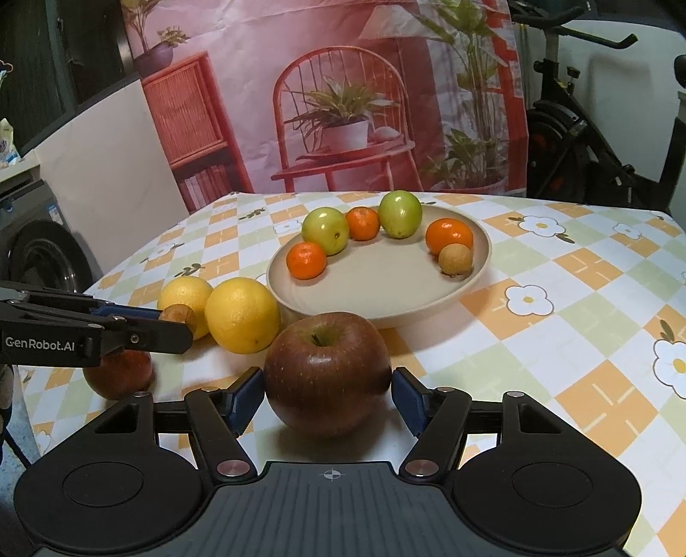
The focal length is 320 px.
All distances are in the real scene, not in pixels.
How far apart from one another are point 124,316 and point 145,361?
94mm

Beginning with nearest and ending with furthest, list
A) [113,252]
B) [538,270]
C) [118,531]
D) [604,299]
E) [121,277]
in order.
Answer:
[118,531]
[604,299]
[538,270]
[121,277]
[113,252]

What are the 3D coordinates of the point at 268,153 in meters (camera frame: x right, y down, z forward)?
(-0.175, -0.425, 0.848)

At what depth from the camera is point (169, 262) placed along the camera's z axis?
442 millimetres

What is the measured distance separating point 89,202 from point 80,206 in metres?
0.05

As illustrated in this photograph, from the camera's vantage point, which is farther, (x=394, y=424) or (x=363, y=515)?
(x=394, y=424)

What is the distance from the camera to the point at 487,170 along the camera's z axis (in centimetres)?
99.8

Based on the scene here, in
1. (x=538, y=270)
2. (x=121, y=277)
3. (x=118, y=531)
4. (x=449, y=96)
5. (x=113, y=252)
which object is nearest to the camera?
(x=118, y=531)

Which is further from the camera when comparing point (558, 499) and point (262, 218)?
point (262, 218)

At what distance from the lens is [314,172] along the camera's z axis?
912 millimetres

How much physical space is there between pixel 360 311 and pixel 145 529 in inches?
8.58

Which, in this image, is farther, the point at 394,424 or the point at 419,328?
the point at 419,328

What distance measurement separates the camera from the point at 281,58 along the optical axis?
27.37 inches

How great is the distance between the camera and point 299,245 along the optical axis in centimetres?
29.5

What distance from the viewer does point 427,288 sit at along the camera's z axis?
0.25 m

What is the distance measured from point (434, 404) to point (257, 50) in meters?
0.95

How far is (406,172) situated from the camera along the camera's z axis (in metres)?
0.96

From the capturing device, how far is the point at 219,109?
2.425ft

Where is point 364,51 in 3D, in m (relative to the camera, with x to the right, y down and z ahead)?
(0.102, -0.722, 0.720)

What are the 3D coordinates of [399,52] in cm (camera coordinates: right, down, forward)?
(21.2, -74.6, 73.2)

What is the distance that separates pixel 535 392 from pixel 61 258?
1449mm

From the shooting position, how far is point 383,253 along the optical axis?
0.31 meters

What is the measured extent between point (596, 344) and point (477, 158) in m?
1.03
